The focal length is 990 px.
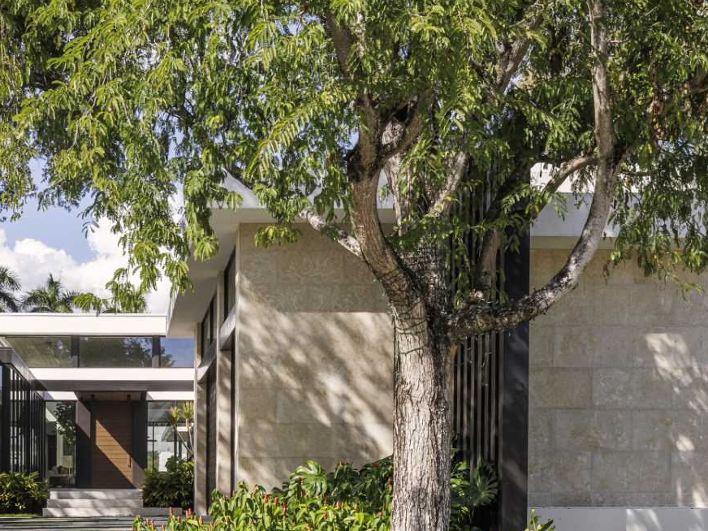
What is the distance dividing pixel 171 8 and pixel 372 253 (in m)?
1.91

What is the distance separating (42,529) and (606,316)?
290 inches

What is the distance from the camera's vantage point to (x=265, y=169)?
5.02 meters

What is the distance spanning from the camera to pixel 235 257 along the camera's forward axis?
979cm

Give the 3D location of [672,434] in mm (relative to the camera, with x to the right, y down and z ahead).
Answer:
(2993, 1627, 10081)

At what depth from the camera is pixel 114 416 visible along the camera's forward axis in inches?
1099

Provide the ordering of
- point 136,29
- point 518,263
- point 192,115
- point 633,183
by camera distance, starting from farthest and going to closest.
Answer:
point 518,263 > point 633,183 > point 192,115 > point 136,29

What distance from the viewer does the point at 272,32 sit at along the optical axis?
4484 millimetres

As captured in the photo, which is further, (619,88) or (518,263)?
(518,263)

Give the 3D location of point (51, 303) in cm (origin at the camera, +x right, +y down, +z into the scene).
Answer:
(-1442, 180, 4572)

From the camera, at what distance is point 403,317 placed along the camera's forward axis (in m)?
6.10

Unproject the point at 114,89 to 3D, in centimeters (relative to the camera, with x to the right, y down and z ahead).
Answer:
(-120, -89, 486)

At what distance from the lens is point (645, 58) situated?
20.1ft

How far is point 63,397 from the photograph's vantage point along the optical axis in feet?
82.2

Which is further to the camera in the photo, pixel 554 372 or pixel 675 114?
pixel 554 372

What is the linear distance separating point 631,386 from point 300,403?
318cm

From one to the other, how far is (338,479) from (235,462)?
161 cm

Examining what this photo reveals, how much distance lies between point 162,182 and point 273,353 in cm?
448

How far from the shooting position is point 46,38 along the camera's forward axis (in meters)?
6.45

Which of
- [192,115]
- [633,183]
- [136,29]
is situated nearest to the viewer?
[136,29]

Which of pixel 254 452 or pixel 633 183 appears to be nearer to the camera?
pixel 633 183

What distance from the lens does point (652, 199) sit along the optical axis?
658 centimetres

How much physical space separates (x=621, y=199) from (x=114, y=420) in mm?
22892
